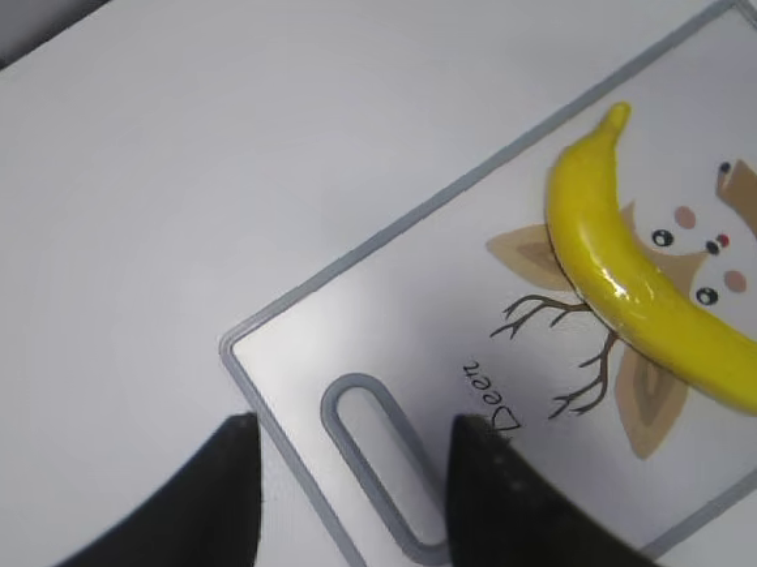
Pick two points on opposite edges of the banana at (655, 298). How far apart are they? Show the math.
True span ≈ 14.2 cm
Edges: (573, 144), (705, 392)
Span in pixels = sqrt((705 - 573)^2 + (392 - 144)^2) = 281 px
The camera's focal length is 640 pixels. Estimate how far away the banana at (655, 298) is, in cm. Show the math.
Depth = focal length * true span / span in pixels = 640 * 14.2 / 281 = 32.3 cm
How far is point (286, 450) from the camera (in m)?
0.350
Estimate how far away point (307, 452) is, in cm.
34.9
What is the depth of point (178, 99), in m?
0.377
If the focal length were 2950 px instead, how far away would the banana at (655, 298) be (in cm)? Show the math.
Depth = focal length * true span / span in pixels = 2950 * 14.2 / 281 = 149.1 cm
